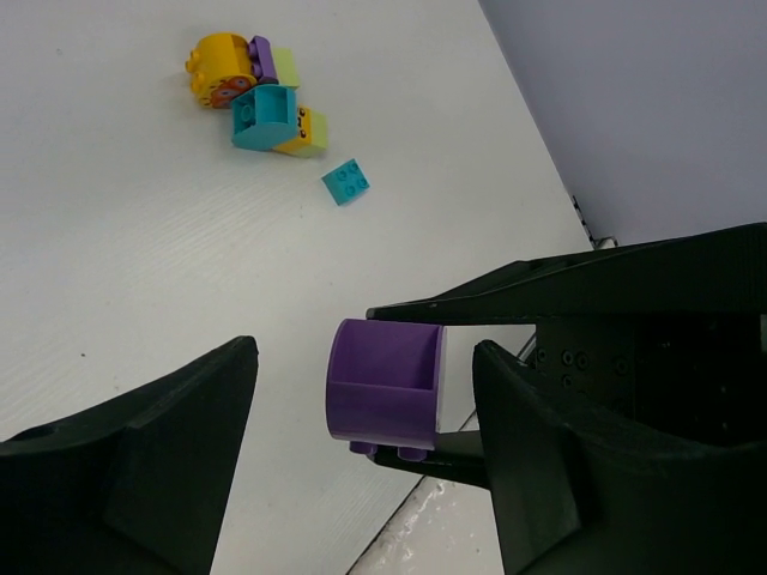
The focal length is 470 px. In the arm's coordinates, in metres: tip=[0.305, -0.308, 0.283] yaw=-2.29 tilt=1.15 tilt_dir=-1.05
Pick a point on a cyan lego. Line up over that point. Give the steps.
Cyan lego: at (265, 113)
Spot straight below the gripper: (361, 348)
Gap right in the picture ≈ 0.041 m (measured parallel to the ground, though from here the point appears left of the landing spot)
Gap up in the picture ≈ 0.189 m
Picture right, in the arm's axes = (cos(yaw), sin(yaw)) = (cos(-2.29), sin(-2.29)) = (-0.659, -0.752)
Picture up, in the arm's axes = (-sin(yaw), cos(yaw)) = (0.752, -0.659)
Move = gap right · picture right + gap up · picture up = 0.041 · (-0.659, -0.752) + 0.189 · (0.752, -0.659) = (0.115, -0.155) m
Target = tip + move = (0.305, -0.308) + (0.115, -0.155) = (0.420, -0.463) m
Distance to move = √(0.115² + (-0.155)²) = 0.193 m
Lined up before moving (within 0.02 m)? 0.193 ≥ 0.02, so no
